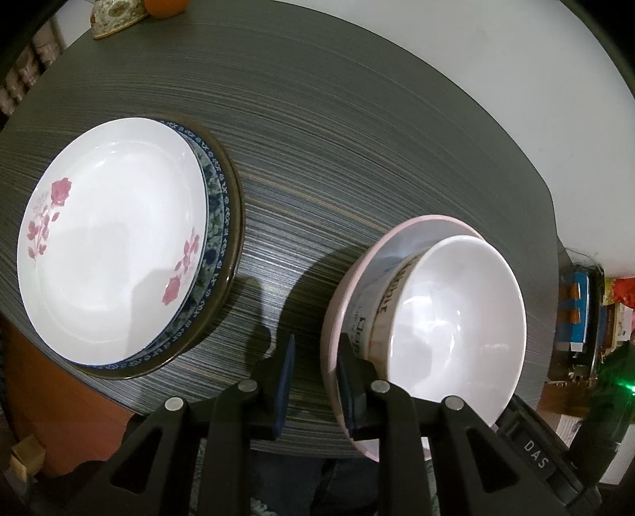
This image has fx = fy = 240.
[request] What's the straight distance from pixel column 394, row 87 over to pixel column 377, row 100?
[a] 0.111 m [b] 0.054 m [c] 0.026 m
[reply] b
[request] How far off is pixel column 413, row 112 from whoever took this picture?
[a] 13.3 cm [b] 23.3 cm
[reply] b
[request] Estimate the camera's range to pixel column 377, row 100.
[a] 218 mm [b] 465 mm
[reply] a
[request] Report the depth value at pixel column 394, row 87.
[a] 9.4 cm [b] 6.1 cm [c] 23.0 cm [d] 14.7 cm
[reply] c
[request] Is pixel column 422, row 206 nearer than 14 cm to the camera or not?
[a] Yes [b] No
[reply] b
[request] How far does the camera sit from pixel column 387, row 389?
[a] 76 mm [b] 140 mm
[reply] a
